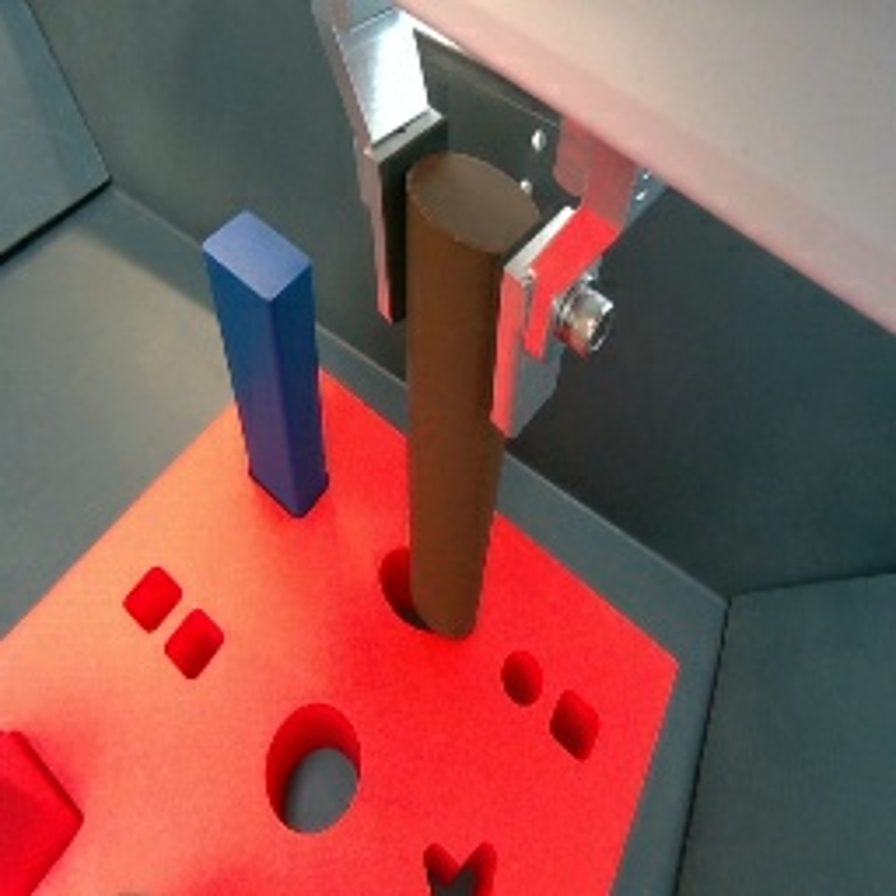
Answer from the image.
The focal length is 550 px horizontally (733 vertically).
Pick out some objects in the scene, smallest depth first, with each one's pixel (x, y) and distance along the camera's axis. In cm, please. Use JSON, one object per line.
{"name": "blue rectangular block", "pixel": [260, 285], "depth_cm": 17.6}
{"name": "red board with holes", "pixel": [215, 638], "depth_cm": 23.9}

